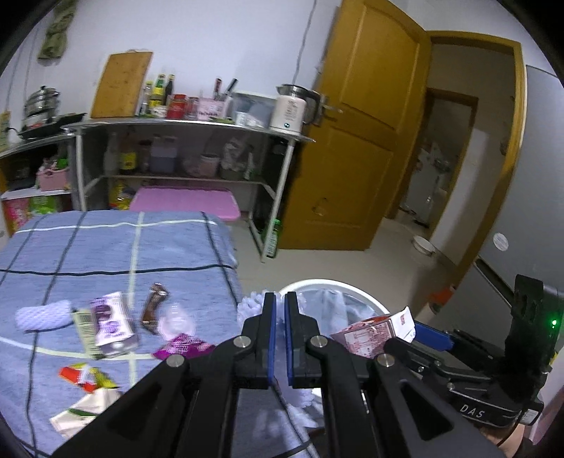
**Question:** I need to know: is the point at (265, 179) over 3 m from the camera?
1: Yes 2: No
**Answer:** 2

**Question:** I need to know: is the point at (222, 61) over 0.5 m from the camera?
1: No 2: Yes
**Answer:** 2

**Question:** I need to know: is the point at (111, 333) over 0.08 m from the camera?
1: No 2: Yes
**Answer:** 2

**Question:** I need to know: is the point at (427, 206) over 1 m from the camera?
1: No 2: Yes
**Answer:** 2

**Question:** I need to know: is the point at (324, 272) over 2.1 m from the camera?
1: Yes 2: No
**Answer:** 2

